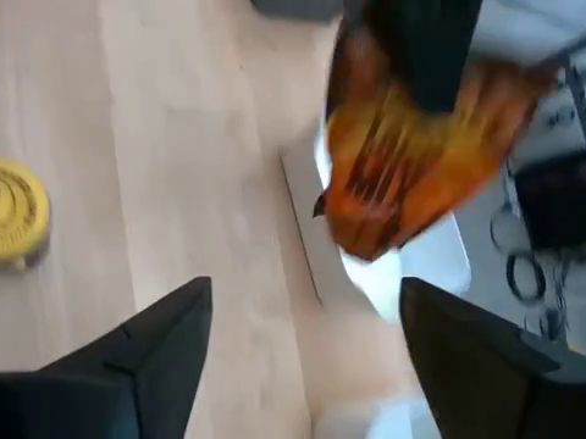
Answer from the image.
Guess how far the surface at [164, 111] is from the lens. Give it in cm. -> 34.3
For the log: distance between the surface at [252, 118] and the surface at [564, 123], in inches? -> 113.3
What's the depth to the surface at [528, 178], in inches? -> 86.2
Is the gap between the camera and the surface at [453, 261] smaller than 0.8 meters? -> yes
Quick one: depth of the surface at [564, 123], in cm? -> 261.0
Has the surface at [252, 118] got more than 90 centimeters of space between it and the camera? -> no
